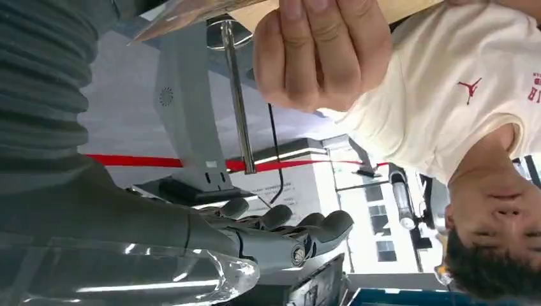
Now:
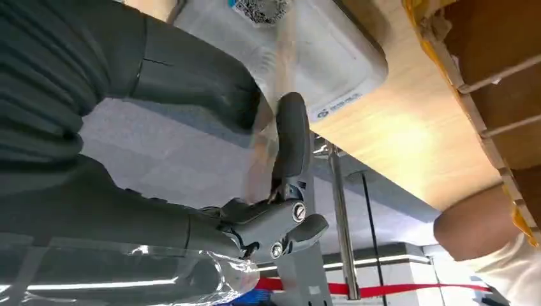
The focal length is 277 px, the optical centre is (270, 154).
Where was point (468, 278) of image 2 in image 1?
[353, 161]
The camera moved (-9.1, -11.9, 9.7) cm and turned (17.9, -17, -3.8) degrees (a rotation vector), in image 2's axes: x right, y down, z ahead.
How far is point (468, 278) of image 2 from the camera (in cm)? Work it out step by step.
Same point in image 1: (353, 161)
Lens distortion: small
Without the rotation = (353, 161) rotated by (-17.9, 17, 3.8) degrees = (461, 271)
Disparity in x = 461 - 468 = -7 px, too small to triangulate
Estimated depth ≈ 480.4 cm
